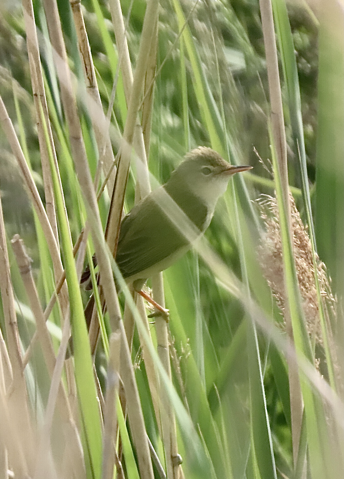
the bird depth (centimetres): 41.7
